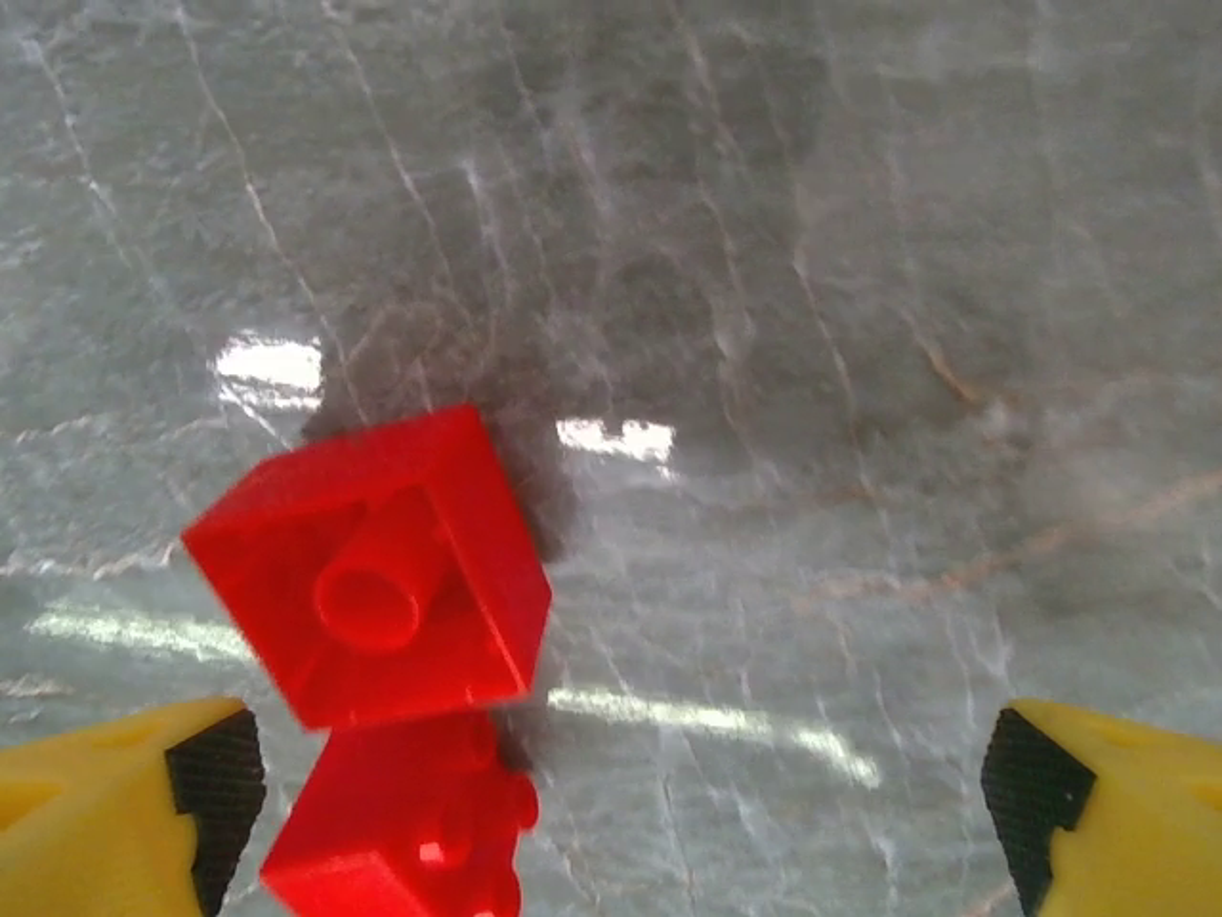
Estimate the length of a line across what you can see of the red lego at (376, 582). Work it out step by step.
Actual size ≈ 3.6 cm
Edges: (239, 625), (529, 536)
Size in pixels = √((529 - 239)² + (625 - 536)²) = 303 px
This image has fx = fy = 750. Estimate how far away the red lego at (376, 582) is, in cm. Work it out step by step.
Depth = focal length · actual size / size in pixels = 750 · 3.6 / 303 = 8.9 cm
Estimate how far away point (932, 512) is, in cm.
10.1
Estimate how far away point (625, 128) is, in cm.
8.2
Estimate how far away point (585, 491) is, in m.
0.104
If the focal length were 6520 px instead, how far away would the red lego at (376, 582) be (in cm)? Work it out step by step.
Depth = focal length · actual size / size in pixels = 6520 · 3.6 / 303 = 77.5 cm
